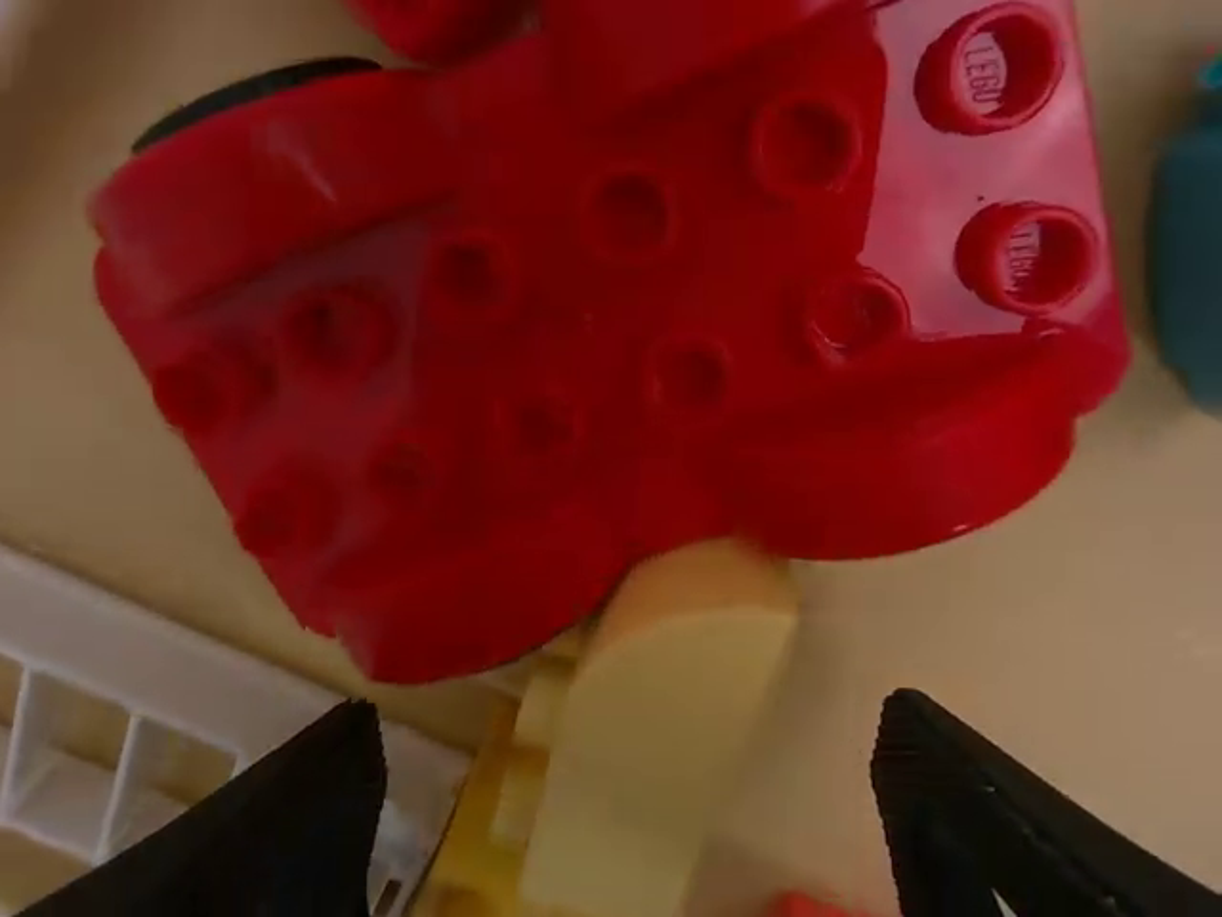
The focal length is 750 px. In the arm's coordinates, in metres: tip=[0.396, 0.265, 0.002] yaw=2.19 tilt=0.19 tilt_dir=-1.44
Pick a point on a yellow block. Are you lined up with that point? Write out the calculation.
Yellow block: pixel (650, 763)
Where the gripper would land: (631, 736)
Gap right in the image ≈ 0.004 m
Gap up in the image ≈ 0.007 m (as if seen from straight overhead; perspective puts the point's pixel below the landing spot)
Image right, in the arm's axes = (cos(yaw), sin(yaw)) = (cos(2.19), sin(2.19)) = (-0.580, 0.814)
Image up, in the arm's axes = (-sin(yaw), cos(yaw)) = (-0.814, -0.580)
Move = gap right × image right + gap up × image up = 0.004 × (-0.580, 0.814) + 0.007 × (-0.814, -0.580) = (-0.008, -0.001) m
New position = tip + move = (0.396, 0.265) + (-0.008, -0.001) = (0.388, 0.264) m
Distance to move = √((-0.008)² + (-0.001)²) = 0.008 m
Lined up (within 0.02 m)? 0.008 < 0.02, so yes
